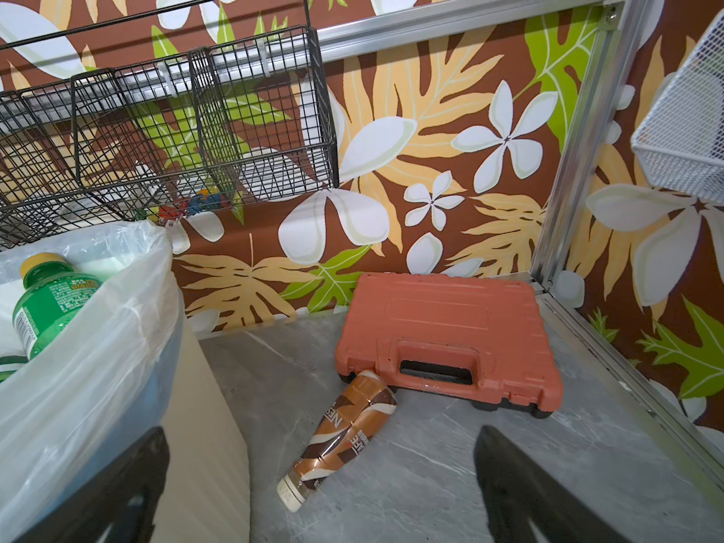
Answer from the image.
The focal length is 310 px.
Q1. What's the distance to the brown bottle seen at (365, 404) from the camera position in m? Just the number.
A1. 0.355

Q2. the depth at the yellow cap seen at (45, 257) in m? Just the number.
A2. 0.249

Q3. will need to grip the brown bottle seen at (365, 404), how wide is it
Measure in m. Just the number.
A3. 0.050

